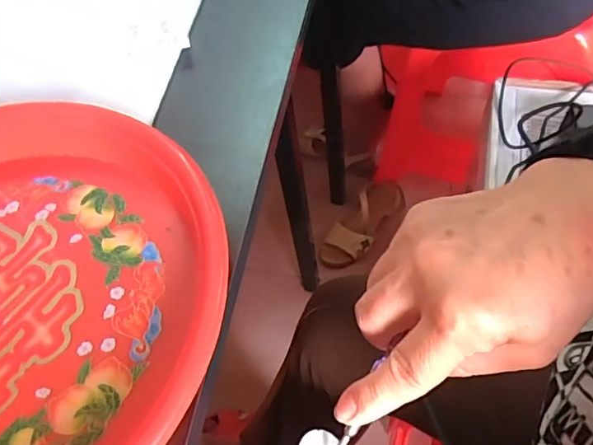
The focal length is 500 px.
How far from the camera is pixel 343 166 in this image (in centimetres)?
117.6

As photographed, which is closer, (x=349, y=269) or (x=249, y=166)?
(x=249, y=166)

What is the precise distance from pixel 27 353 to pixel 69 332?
2.0 cm

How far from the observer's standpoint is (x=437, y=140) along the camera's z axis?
1.049 m

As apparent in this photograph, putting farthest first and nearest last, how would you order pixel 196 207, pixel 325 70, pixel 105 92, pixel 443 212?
pixel 325 70 > pixel 105 92 > pixel 196 207 > pixel 443 212

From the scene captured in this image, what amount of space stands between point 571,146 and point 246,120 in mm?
187

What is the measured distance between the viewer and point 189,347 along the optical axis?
21.9 cm

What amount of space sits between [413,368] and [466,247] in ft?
0.173

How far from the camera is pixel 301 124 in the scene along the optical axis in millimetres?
1222

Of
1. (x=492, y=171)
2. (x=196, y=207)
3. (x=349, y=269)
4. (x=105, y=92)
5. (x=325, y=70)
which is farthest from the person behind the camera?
(x=349, y=269)

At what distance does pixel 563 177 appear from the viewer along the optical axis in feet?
0.689

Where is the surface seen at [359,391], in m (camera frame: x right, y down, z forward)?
(0.027, 0.074, 0.218)

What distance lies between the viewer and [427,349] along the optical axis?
0.193 meters

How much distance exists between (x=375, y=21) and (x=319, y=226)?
0.523 meters

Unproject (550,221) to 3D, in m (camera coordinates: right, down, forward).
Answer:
(0.098, 0.000, 0.191)

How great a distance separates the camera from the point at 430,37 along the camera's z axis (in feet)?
2.491

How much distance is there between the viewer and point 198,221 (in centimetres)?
25.0

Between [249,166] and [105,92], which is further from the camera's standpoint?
[105,92]

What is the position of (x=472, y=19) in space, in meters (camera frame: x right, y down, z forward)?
(0.252, -0.290, 0.713)

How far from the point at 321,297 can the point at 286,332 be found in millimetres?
584

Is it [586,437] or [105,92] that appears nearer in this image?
[586,437]

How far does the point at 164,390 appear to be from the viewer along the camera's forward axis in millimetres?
211

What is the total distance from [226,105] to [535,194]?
20.2 centimetres
